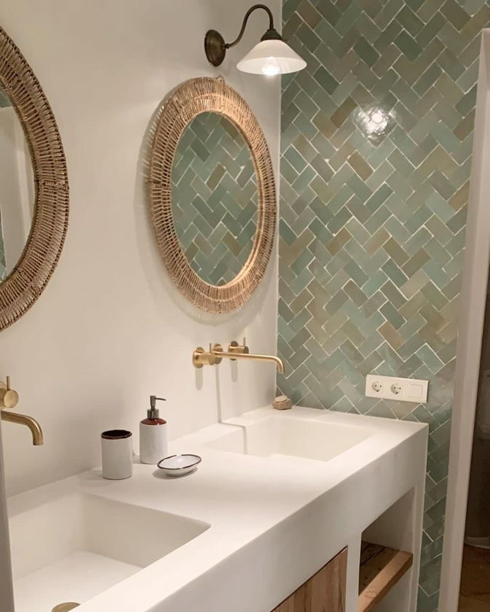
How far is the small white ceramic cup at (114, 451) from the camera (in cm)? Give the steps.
Opposite edges: (116, 429), (118, 480)
Physical span ≈ 12.6 cm
Span in the image = √((118 − 116)² + (480 − 429)²) = 51 px
Focal length ≈ 630 px
Depth = focal length × physical span / span in the image = 630 × 12.6 / 51 = 155.6 cm
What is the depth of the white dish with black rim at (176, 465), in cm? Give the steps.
Opposite edges: (157, 465), (201, 460)
Physical span ≈ 11.5 cm
Span in the image = √((201 − 157)² + (465 − 460)²) = 44 px
Depth = focal length × physical span / span in the image = 630 × 11.5 / 44 = 164.7 cm
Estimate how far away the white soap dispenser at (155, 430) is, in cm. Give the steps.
Opposite edges: (153, 395), (153, 464)
Physical span ≈ 18.4 cm
Span in the image = 464 − 395 = 69 px
Depth = focal length × physical span / span in the image = 630 × 18.4 / 69 = 168.0 cm
